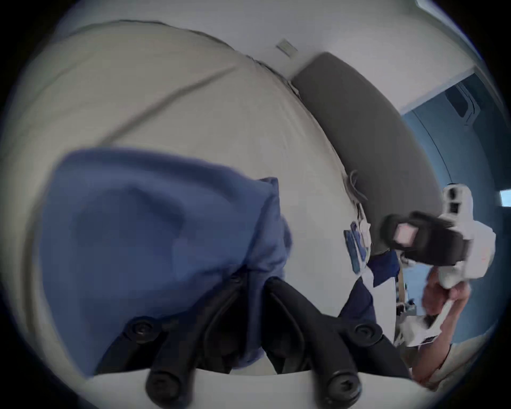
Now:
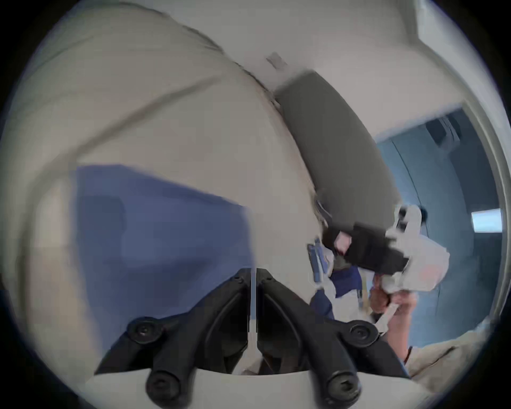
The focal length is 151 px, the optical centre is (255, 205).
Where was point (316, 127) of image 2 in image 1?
[339, 108]
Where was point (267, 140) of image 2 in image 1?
[289, 123]
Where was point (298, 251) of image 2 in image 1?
[334, 239]
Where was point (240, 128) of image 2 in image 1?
[258, 111]
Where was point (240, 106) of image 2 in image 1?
[255, 91]
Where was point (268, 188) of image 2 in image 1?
[296, 170]
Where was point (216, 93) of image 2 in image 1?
[227, 81]
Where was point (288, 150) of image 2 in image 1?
[313, 133]
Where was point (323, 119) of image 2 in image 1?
[345, 98]
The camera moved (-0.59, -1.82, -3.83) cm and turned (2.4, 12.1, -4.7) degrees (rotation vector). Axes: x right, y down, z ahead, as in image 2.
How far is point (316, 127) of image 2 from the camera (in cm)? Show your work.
Match in image 1: (339, 108)
Lens distortion: too large to triangulate
Depth by eye: about 94.6 cm
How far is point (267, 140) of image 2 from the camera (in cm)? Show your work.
Match in image 1: (289, 123)
Lens distortion: too large to triangulate
Depth by eye: about 56.5 cm
